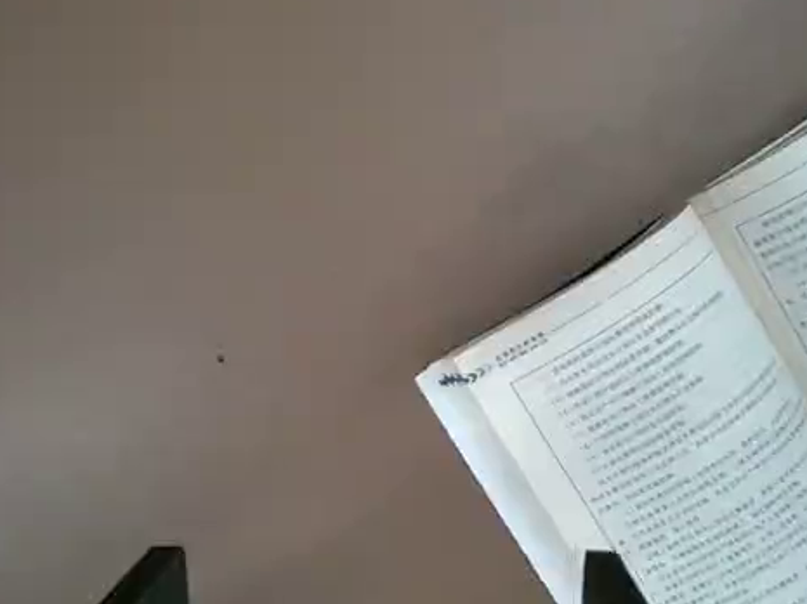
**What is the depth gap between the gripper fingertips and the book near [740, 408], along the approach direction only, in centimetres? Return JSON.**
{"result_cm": 16.5}

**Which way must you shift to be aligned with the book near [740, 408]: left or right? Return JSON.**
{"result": "right"}

